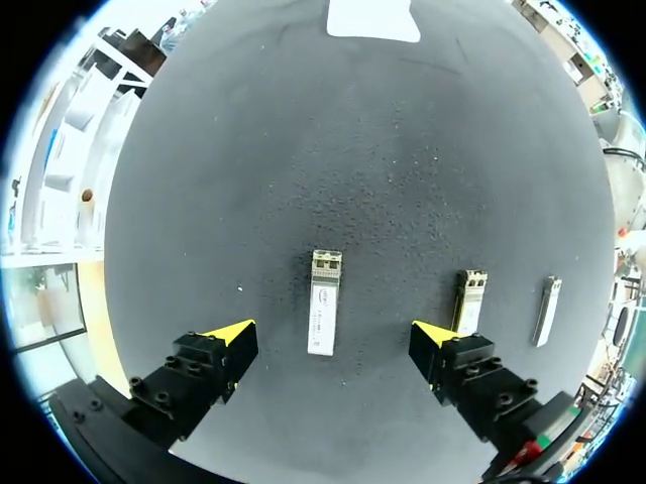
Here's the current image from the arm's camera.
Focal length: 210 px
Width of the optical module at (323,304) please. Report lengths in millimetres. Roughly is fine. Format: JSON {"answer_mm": 14}
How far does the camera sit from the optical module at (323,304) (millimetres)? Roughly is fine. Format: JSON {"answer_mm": 105}
